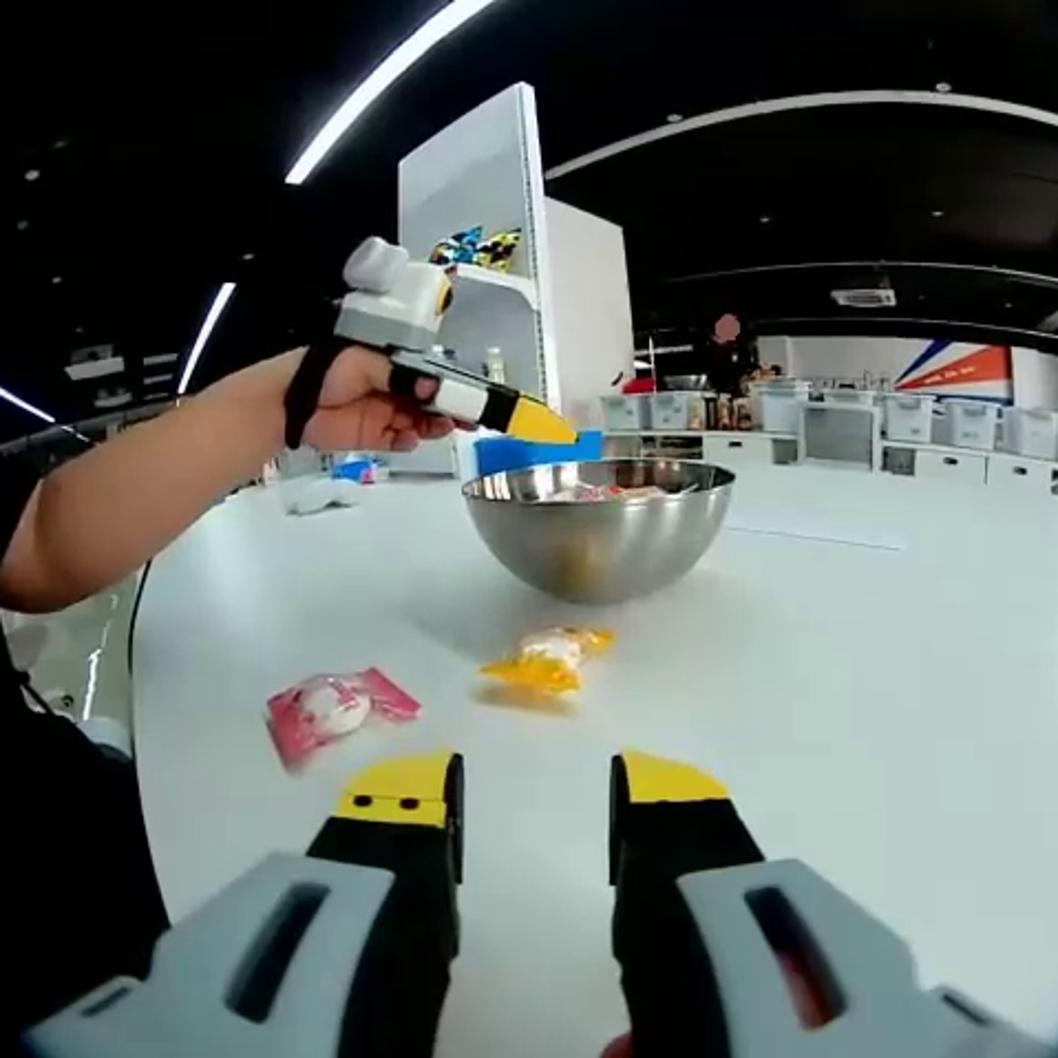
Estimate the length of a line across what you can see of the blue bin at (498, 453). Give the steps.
True size ≈ 32.6 cm
Edge pixels: (475, 458), (602, 439)
Apparent size = sqrt((602 - 475)^2 + (458 - 439)^2) = 128 px
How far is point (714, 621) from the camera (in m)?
0.291
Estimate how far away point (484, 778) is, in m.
0.172
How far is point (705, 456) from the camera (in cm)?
242.2
